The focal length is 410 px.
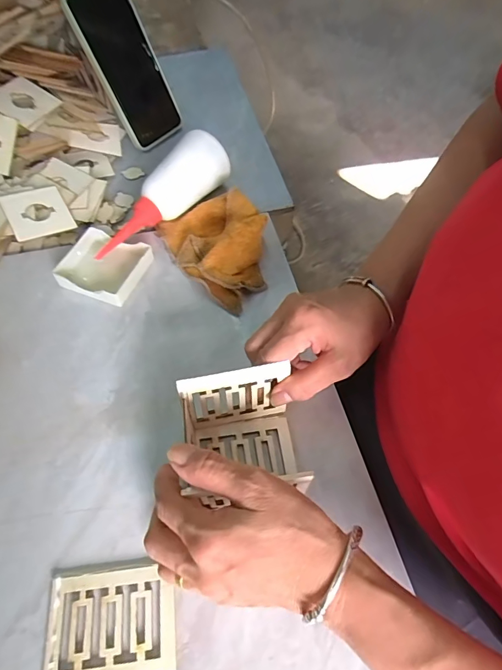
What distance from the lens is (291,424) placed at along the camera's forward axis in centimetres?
33.9

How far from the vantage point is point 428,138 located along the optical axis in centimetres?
164.9

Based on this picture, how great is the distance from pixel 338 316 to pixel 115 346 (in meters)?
0.210

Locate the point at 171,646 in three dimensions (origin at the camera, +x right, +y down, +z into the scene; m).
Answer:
(-0.050, 0.197, 0.258)

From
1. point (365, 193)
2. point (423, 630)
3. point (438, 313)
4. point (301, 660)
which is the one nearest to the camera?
point (423, 630)

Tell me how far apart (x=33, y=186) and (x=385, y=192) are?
1.349 m

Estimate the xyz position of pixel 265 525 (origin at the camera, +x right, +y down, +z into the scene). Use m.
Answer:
(0.007, 0.100, 0.216)

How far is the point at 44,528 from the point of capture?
29.5 centimetres

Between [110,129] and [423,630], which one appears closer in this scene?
[423,630]

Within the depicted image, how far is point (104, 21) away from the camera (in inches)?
20.64

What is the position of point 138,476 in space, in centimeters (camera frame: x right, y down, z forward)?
(-8.7, 11.0, 31.7)

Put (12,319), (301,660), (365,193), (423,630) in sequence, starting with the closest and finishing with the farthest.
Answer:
(423,630) < (301,660) < (12,319) < (365,193)

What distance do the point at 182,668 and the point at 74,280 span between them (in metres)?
0.336

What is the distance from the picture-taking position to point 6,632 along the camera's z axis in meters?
0.262

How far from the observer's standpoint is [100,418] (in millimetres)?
342

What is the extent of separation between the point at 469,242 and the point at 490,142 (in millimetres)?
137

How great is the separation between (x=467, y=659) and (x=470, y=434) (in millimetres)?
100

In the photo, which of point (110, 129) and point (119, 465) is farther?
point (110, 129)

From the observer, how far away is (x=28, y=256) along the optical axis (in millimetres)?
449

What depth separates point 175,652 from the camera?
257mm

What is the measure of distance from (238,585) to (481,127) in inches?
14.00

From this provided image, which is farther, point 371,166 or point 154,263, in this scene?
point 371,166

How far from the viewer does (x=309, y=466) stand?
0.323m
